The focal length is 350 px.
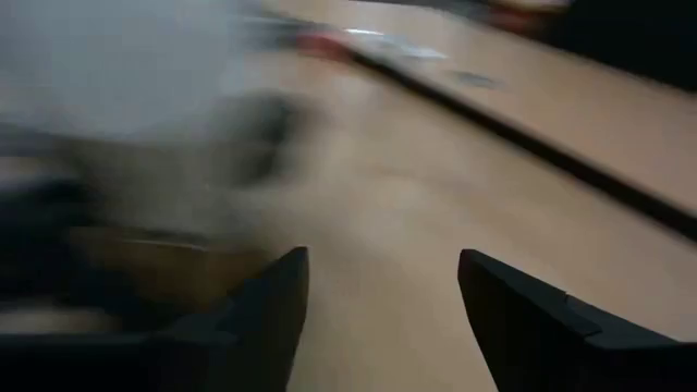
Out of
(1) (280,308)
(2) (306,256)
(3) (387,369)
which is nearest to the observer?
(1) (280,308)

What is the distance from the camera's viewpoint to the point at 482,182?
323mm

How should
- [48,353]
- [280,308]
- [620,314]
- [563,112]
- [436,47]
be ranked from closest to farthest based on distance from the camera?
[48,353], [280,308], [620,314], [563,112], [436,47]

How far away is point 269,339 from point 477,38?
981 mm

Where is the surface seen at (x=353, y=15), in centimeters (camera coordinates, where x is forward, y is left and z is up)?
(84.2, -0.8, 43.4)

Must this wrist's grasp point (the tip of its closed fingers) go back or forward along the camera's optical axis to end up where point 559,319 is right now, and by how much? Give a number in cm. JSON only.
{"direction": "back", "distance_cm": 4.7}

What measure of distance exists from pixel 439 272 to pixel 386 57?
465 mm

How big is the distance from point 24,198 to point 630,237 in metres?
0.381

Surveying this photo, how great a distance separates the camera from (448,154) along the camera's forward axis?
0.356 meters

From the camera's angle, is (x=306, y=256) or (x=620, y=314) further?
(x=620, y=314)

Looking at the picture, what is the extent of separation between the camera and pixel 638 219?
317 millimetres

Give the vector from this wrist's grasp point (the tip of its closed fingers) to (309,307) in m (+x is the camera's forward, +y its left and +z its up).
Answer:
(0.078, 0.032, -0.039)

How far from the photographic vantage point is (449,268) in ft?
0.747

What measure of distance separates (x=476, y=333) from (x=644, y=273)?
24.3 centimetres

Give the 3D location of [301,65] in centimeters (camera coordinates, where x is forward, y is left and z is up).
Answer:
(49.8, 6.8, 18.6)

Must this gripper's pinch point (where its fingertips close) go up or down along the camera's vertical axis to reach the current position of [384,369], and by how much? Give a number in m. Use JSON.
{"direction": "down", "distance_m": 0.062}

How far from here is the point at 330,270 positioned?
21.0 cm

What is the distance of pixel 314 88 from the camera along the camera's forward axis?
1.432 feet

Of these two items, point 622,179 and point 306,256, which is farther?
point 622,179

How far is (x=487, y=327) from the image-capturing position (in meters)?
0.088

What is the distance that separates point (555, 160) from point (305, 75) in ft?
1.044

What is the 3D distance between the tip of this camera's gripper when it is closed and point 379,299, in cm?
9.7

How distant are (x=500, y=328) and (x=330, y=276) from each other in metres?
0.134

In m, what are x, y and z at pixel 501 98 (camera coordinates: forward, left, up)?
(0.531, -0.228, 0.150)

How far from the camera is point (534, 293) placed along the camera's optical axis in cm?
7.3

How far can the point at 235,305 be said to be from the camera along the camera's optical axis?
68 mm

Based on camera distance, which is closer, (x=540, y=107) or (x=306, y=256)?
(x=306, y=256)
